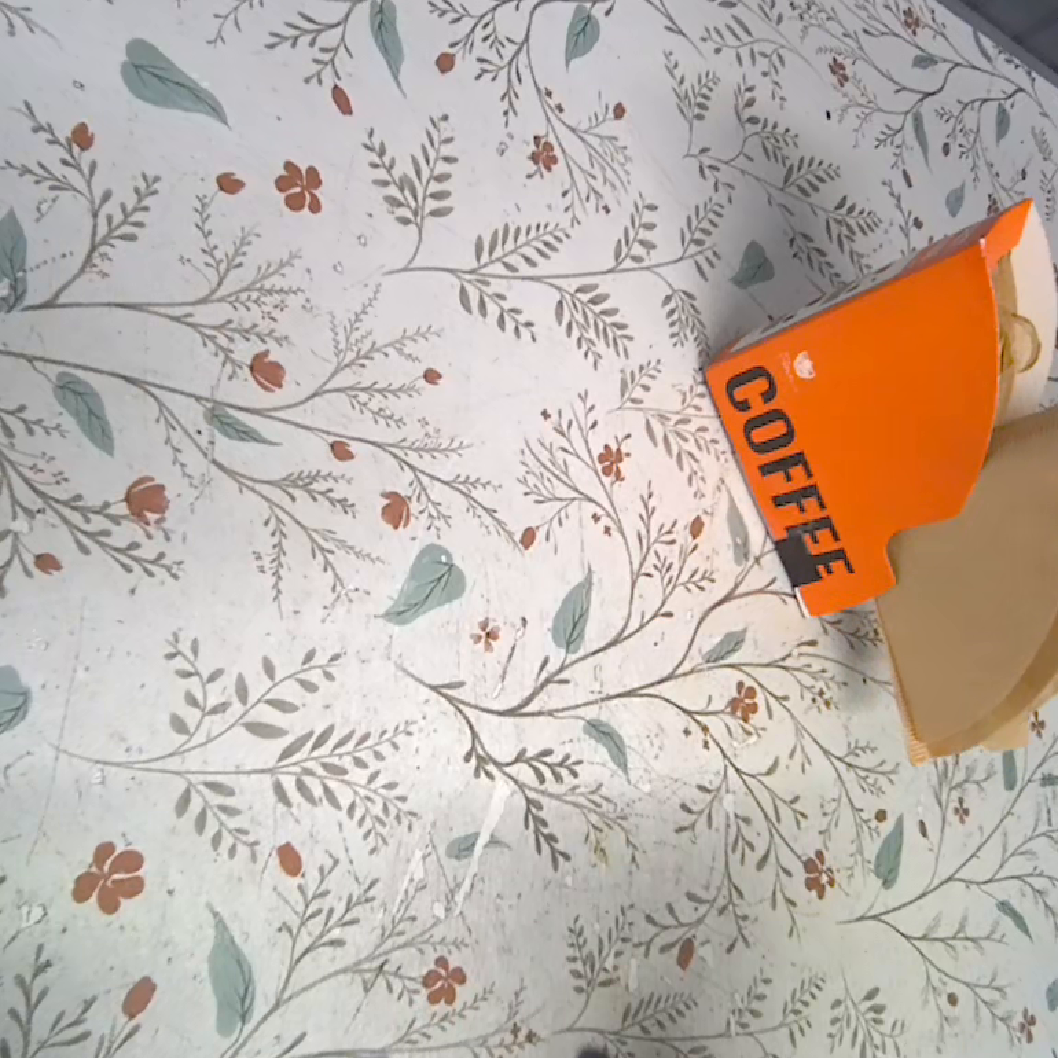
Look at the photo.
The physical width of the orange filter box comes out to 0.08 m.
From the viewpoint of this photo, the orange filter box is 0.34 m away.
